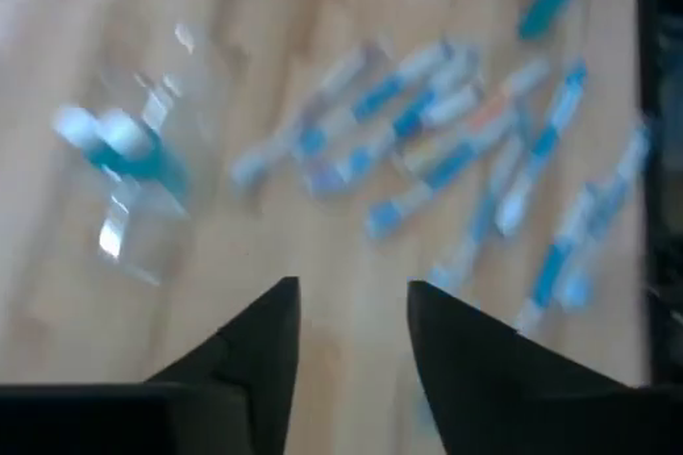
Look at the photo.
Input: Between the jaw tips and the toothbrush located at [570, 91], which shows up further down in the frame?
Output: In the frame, the jaw tips appear further down.
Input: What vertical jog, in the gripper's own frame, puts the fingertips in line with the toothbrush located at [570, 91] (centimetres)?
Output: The up/down offset of the toothbrush located at [570, 91] from the tool axis, in the gripper's frame, is 3.8 cm up.
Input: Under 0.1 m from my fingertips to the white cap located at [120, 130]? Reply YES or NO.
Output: NO
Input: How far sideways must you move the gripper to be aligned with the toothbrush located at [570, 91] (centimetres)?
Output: With respect to the gripper tips, the lateral displacement of the toothbrush located at [570, 91] is 21.8 cm to the right.
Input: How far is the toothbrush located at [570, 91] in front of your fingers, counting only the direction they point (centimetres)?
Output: Measured along the approach axis, the fingertips are short of the toothbrush located at [570, 91] by 30.2 cm.
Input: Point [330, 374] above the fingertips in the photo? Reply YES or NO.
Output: NO.
